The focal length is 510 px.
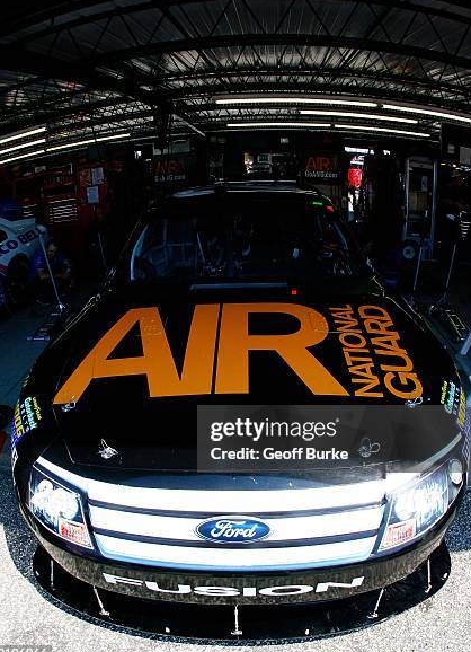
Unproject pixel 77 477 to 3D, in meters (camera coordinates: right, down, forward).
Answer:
(-0.50, 0.47, 1.60)

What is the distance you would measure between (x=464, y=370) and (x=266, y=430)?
3.05 m

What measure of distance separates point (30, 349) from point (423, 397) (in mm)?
4491

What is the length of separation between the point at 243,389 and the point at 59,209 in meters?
8.99

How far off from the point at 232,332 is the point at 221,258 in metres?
0.89

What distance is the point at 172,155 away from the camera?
12.7 metres

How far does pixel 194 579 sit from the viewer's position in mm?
1521

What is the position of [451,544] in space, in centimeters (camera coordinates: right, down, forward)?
(98, 99, 234)

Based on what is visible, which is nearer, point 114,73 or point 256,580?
point 256,580

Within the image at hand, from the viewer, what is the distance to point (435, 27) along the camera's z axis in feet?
28.2

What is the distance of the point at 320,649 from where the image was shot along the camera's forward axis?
183cm

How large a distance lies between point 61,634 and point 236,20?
29.9 ft

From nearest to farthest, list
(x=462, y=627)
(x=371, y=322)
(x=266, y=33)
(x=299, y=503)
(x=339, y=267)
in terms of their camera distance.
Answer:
(x=299, y=503) < (x=462, y=627) < (x=371, y=322) < (x=339, y=267) < (x=266, y=33)

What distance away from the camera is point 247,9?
789 cm

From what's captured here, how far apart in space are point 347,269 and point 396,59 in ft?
32.3

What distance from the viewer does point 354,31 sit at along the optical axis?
349 inches

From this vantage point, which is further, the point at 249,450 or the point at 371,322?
the point at 371,322

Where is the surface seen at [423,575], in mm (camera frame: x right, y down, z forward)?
(630, 838, 1732)

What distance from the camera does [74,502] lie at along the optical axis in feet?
5.24

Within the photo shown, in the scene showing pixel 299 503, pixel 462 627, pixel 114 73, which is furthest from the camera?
pixel 114 73

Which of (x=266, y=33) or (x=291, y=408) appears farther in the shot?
(x=266, y=33)

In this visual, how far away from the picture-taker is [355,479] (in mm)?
1536

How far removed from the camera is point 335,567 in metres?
1.53
